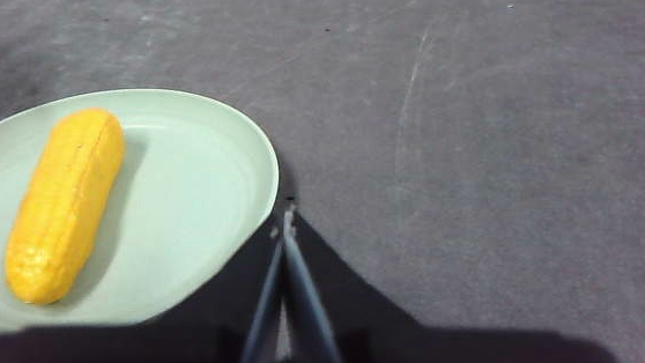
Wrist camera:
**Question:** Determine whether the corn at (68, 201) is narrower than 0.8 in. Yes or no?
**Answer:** No

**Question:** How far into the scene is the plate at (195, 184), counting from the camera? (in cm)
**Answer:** Its depth is about 31.6 cm.

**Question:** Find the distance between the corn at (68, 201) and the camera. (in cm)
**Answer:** It's about 25.6 cm away.

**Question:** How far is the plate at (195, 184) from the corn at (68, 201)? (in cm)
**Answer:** I get 7.9 cm.

